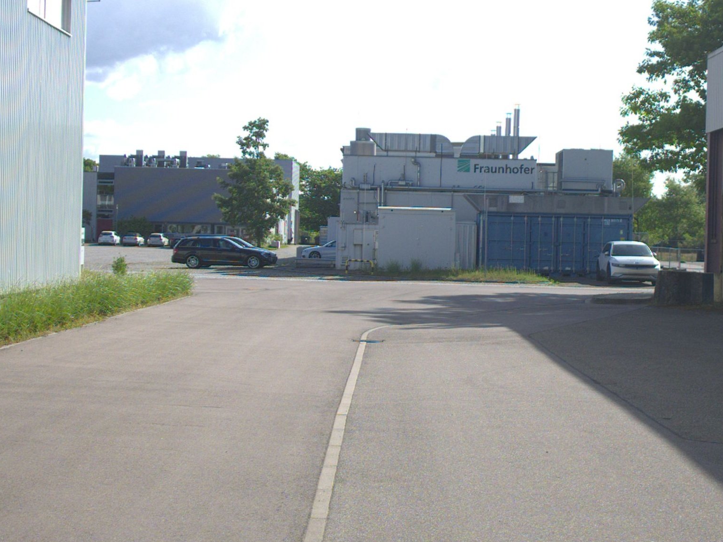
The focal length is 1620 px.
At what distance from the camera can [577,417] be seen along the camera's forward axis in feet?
44.6

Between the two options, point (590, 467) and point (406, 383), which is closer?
point (590, 467)

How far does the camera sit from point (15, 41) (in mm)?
29342

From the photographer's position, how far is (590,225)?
6535cm

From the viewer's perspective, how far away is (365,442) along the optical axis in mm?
12233

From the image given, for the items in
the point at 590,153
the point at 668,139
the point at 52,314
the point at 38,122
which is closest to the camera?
the point at 52,314

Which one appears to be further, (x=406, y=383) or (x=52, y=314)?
(x=52, y=314)

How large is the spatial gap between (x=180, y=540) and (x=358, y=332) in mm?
18666

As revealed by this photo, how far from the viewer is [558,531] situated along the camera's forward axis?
8.54 meters

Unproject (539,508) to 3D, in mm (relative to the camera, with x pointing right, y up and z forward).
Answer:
(1010, -1341, 9218)

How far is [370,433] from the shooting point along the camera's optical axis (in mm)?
12710

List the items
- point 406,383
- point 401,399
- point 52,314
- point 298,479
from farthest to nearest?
1. point 52,314
2. point 406,383
3. point 401,399
4. point 298,479

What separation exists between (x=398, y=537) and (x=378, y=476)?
2117 millimetres

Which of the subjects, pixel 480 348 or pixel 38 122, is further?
pixel 38 122

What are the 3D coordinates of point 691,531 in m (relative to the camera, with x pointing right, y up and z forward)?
(1.72, -1.36, 8.47)

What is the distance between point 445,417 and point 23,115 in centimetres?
1823

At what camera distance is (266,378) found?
1754 centimetres

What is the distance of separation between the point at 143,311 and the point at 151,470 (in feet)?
60.5

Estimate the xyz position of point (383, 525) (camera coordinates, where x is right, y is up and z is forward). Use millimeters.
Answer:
(122, -1373, 8804)

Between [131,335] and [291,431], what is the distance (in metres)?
10.5

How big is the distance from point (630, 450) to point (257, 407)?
3949 millimetres

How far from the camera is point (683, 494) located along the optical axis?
961 centimetres

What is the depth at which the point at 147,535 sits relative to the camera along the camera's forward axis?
8.31 m
